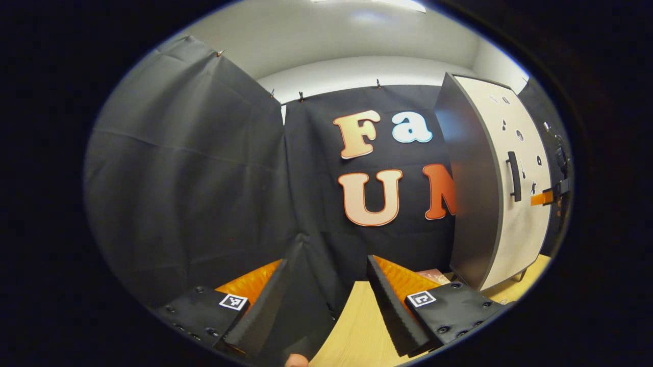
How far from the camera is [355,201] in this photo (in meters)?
0.883

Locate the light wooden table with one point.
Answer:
(368,326)

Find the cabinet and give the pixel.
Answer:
[472, 193]

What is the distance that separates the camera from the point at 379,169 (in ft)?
2.782

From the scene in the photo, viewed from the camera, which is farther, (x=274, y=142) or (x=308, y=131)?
(x=308, y=131)

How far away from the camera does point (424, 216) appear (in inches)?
28.61

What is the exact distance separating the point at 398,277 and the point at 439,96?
2.546 ft

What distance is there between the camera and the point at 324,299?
85.3 centimetres

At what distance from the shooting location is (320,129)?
990mm

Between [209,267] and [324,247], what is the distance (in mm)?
675

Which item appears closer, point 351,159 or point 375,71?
point 351,159

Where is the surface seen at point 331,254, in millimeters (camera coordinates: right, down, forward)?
(36, 480, 923)

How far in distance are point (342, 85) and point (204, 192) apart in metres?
1.225

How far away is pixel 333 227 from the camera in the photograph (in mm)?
926

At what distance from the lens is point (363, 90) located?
0.956 m

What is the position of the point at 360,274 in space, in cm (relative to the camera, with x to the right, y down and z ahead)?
(20.9, 62.0, 84.1)

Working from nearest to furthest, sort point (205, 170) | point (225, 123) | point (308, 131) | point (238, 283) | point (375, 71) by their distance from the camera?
point (238, 283), point (205, 170), point (225, 123), point (308, 131), point (375, 71)

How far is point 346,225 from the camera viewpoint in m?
0.897

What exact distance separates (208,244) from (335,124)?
974 millimetres
